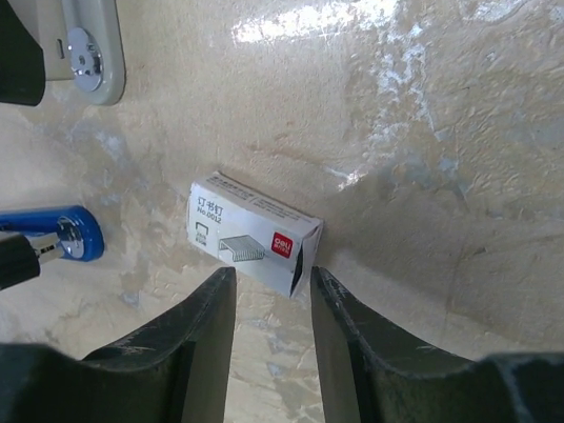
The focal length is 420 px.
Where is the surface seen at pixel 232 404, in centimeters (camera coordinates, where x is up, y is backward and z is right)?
(-11.5, -24.0, -3.0)

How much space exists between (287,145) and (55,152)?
173mm

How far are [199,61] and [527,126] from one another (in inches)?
4.76

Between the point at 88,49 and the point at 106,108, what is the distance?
0.032m

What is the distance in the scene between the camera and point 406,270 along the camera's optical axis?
5.84 inches

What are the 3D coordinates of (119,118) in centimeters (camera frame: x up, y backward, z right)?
(4.7, -20.9, -8.2)

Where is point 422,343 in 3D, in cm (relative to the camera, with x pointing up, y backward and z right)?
(-2.5, -7.9, 2.7)

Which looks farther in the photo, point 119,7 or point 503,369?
point 119,7

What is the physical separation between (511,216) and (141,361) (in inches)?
4.35

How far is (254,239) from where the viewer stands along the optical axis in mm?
161

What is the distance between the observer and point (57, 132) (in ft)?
0.806

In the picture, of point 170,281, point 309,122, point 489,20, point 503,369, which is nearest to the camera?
point 503,369

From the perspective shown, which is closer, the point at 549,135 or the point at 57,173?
the point at 549,135

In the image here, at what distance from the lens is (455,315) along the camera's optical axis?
144mm

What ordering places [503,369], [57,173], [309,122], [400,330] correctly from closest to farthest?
[503,369]
[400,330]
[309,122]
[57,173]

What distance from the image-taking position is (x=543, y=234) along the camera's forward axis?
12.0 cm

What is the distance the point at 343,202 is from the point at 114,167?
0.137 m

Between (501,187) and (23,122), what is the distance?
0.906ft

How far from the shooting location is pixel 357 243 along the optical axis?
156 millimetres

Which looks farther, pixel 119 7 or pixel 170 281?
pixel 170 281

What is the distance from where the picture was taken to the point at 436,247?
0.140m

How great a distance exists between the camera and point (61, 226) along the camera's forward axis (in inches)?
10.30

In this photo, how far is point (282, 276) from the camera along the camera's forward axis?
15.9 cm
